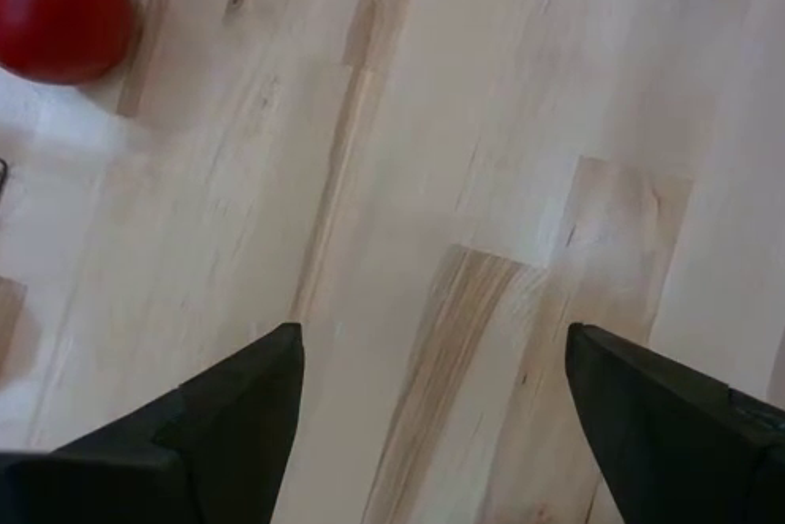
Reaching the tomato means the fingers travel 153 mm left, 77 mm up and 131 mm forward.
